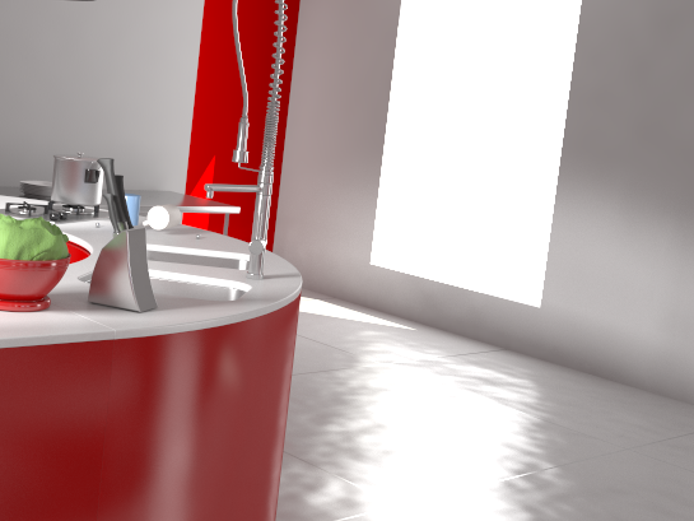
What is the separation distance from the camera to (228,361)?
262cm

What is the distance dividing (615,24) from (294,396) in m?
2.83

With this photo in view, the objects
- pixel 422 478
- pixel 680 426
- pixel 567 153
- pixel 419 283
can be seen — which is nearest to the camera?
pixel 422 478

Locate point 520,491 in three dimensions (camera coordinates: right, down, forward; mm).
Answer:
(654, 872, 4370)

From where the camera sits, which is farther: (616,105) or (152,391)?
(616,105)

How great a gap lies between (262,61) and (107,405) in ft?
19.5

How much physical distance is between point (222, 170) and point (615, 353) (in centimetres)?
306

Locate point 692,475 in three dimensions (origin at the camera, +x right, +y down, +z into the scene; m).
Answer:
(1.44, 0.89, 4.84)

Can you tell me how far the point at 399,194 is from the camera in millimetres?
7798

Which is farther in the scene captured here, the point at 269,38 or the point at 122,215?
the point at 269,38

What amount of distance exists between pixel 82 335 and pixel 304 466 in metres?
2.20

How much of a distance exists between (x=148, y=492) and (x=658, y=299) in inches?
170

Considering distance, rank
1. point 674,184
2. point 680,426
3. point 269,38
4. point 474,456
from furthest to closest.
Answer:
point 269,38, point 674,184, point 680,426, point 474,456

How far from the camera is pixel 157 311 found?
2.54 metres

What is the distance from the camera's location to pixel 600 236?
21.2 feet

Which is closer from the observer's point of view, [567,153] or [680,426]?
[680,426]

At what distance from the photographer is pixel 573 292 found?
6589mm

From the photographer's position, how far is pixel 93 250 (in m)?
3.28

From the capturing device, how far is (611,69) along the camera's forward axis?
6375 millimetres

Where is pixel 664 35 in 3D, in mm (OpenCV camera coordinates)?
(1712, -1221, 6142)

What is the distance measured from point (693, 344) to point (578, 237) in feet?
2.94

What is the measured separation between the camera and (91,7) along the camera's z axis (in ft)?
21.7

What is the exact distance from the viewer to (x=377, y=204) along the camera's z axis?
7.66 m
